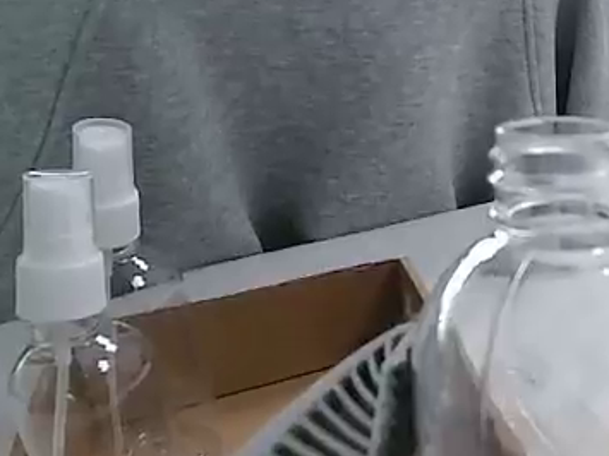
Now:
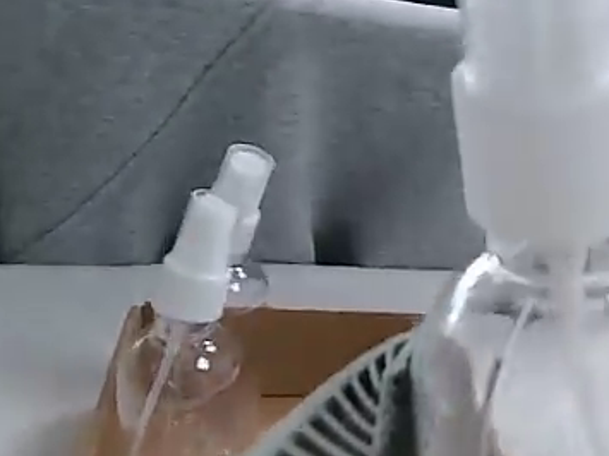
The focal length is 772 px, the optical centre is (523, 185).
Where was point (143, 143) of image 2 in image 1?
[25, 169]
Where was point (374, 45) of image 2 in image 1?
out of view
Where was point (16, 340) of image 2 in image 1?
out of view
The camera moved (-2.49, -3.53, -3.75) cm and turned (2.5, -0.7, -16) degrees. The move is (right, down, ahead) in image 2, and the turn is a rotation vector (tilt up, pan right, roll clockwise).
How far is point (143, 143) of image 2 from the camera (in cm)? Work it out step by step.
In image 1: (25, 169)
Lens distortion: small
With the camera's turn undone = (25, 169) rotated by (-2.5, 0.7, 16) degrees = (59, 68)
Shift in x = 59 - 143 = -84 px
Pixels from centre = 59 - 523 = -464 px
Depth = (focal length × move right - pixels from centre × move ahead) / shift = (772 × (-2.49) - (-464) × (-3.75)) / (-84) = (-1922.28 - 1740) / (-84) = -3662.28 / (-84) = 43.6 cm
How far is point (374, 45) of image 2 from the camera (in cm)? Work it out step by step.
In image 1: out of view, so can't triangulate
Depth ≈ 43.4 cm
